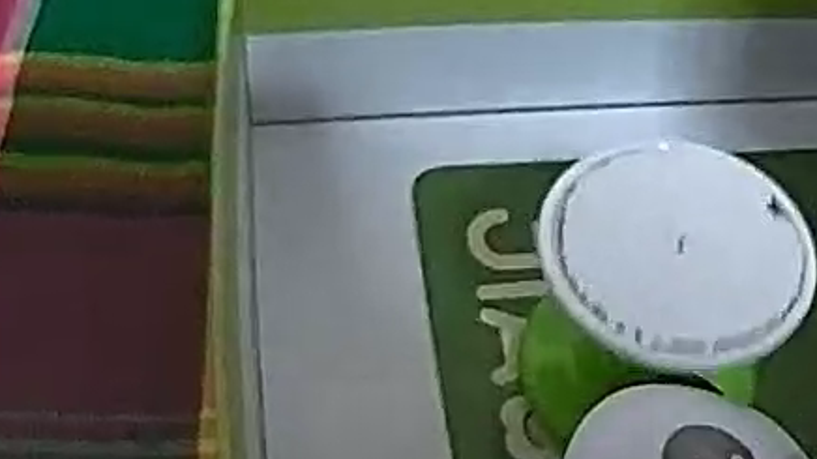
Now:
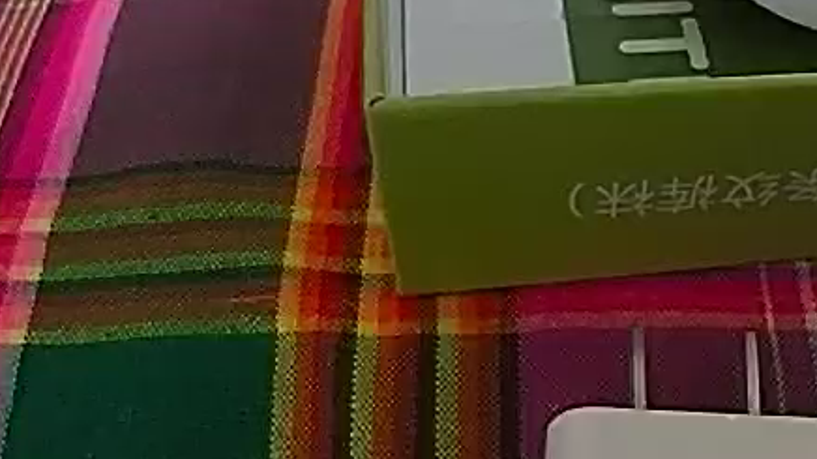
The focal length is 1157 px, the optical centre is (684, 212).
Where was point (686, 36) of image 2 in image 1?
out of view
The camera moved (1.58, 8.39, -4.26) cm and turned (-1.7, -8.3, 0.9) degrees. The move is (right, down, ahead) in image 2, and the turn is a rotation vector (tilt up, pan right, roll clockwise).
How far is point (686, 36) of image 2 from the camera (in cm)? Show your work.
Same point in image 1: out of view, so can't triangulate
Depth ~ 17.3 cm
